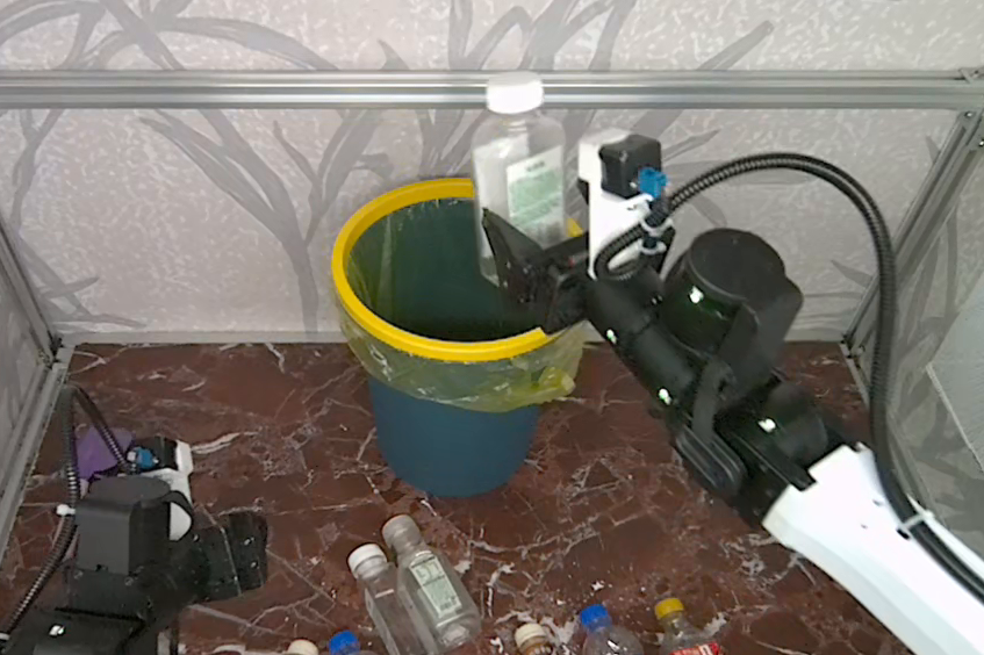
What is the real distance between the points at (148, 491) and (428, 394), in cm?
34.1
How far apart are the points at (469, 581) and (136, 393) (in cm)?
53.8
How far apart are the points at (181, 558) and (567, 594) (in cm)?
47.2
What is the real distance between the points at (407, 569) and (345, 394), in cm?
32.4
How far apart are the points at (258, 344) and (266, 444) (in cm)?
18.9
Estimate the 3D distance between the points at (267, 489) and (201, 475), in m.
0.090
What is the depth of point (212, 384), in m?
1.198
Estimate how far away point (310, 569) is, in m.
1.009
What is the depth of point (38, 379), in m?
1.265
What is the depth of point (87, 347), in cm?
125.3
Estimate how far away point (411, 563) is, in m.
0.947
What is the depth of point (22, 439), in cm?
119.0
